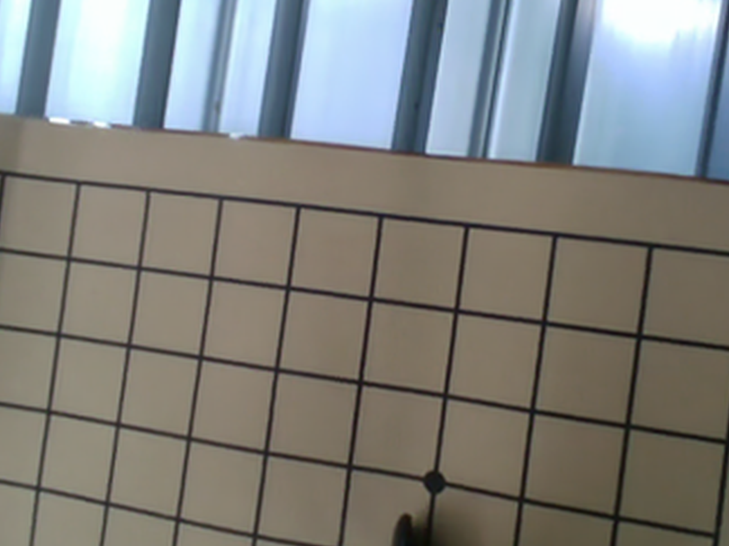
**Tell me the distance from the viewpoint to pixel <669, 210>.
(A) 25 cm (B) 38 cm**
(A)

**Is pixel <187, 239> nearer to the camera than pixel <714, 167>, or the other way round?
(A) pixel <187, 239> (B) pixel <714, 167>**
(B)

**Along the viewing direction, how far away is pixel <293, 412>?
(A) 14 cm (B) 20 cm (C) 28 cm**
(C)

